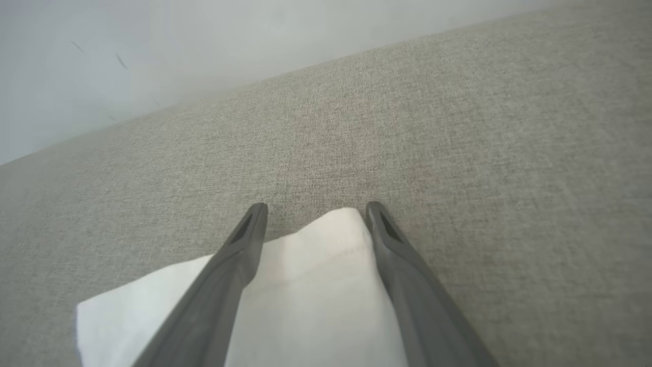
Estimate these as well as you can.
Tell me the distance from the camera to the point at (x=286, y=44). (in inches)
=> 10.3
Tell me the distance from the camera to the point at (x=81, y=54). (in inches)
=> 11.2
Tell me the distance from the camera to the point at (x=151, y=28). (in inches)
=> 10.0
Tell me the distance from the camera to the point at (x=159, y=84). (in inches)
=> 12.5
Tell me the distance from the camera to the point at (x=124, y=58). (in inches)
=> 11.3
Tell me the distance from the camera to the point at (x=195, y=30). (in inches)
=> 10.0
